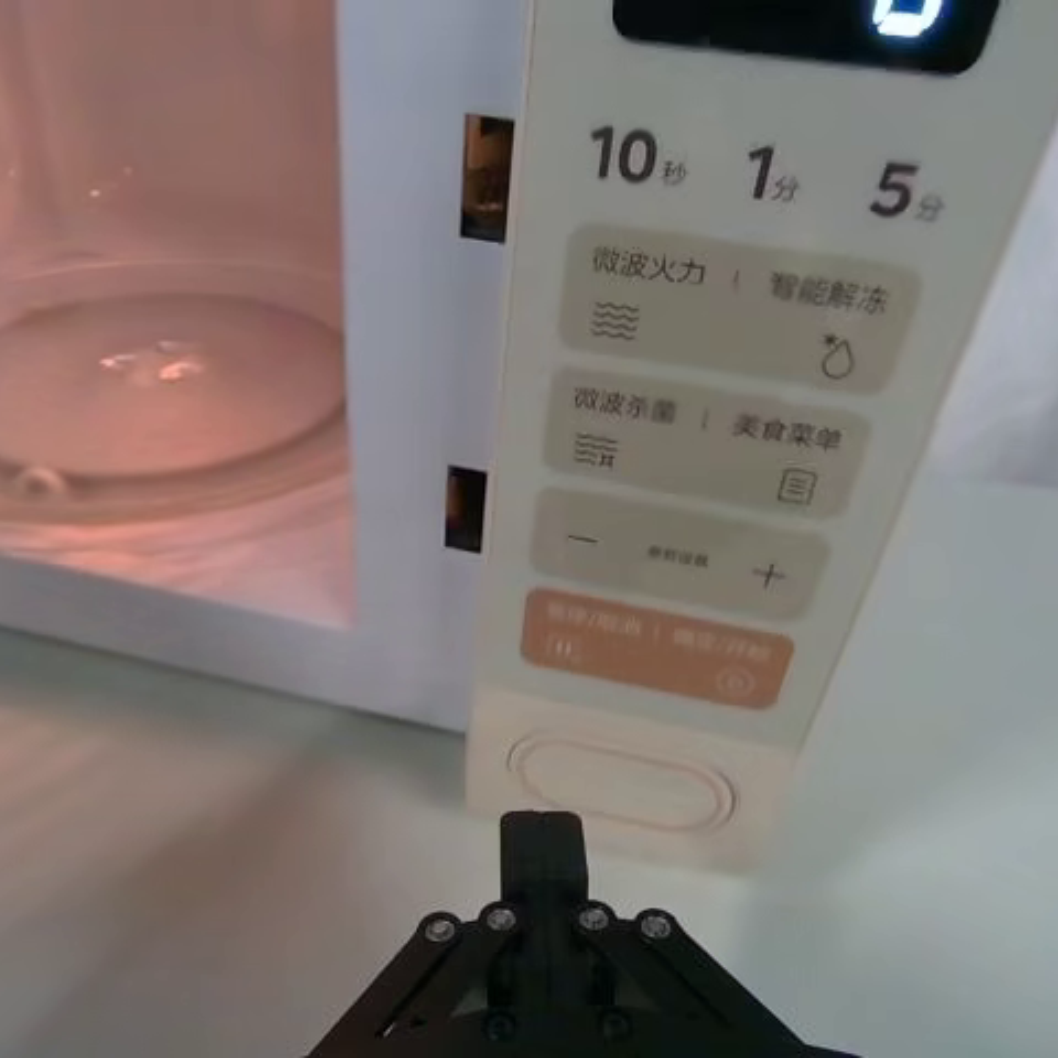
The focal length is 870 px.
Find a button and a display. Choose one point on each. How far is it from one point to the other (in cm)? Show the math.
Button: at (622, 545), depth ≈ 18.1 cm
Display: at (898, 34), depth ≈ 12.2 cm
Offset across the image ≈ 8.0 cm
Depth offset = 18.1 - 12.2 = 5.9 cm
Total distance = √(offset across the image² + depth offset²) = √(8.0² + 5.9²) = 9.9 cm
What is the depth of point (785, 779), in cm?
21.0
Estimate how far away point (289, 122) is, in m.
0.455
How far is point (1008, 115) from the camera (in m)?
0.125
